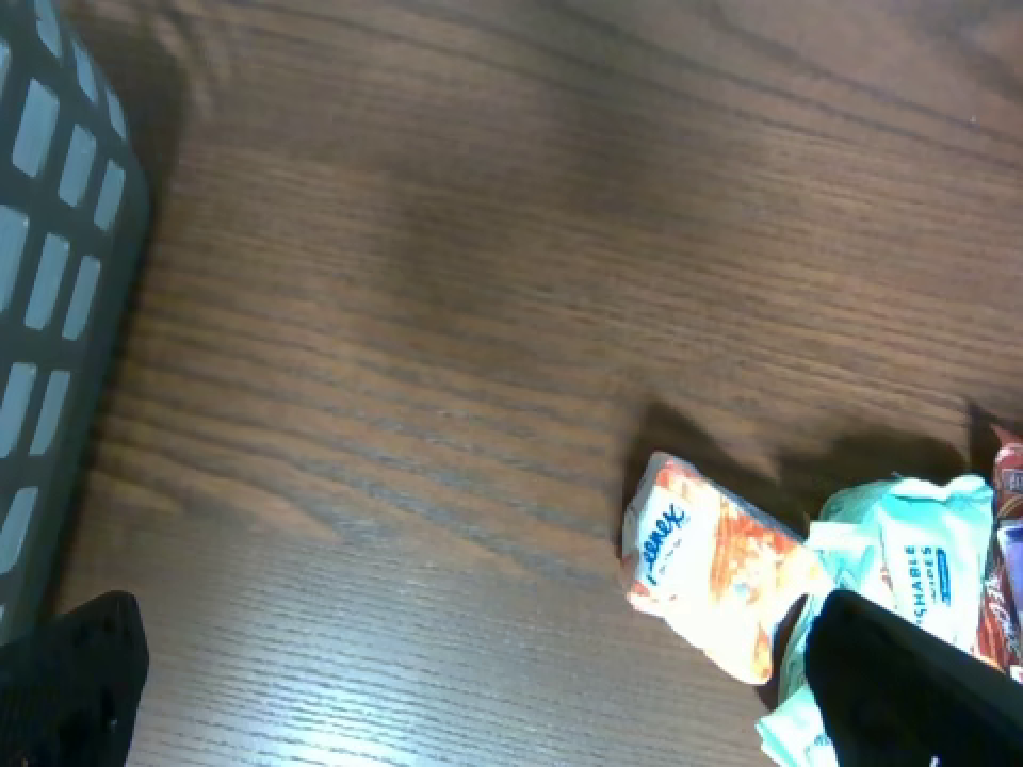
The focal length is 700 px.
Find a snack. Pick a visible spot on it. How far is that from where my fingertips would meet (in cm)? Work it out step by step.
Where the fingertips would meet: pixel (468, 629), depth ≈ 9.5 cm
Snack: pixel (717, 565), depth ≈ 21.8 cm
Ahead = object depth - fingertip depth = 21.8 - 9.5 = 12.3 cm
Right of the fingertips ≈ 7.7 cm
Down from the fingertips ≈ 2.3 cm
Total distance = √(ahead² + right² + down²) = √(12.3² + 7.7² + 2.3²) = 14.7 cm
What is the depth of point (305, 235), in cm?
26.7
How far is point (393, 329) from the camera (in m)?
0.264
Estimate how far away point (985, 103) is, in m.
0.278
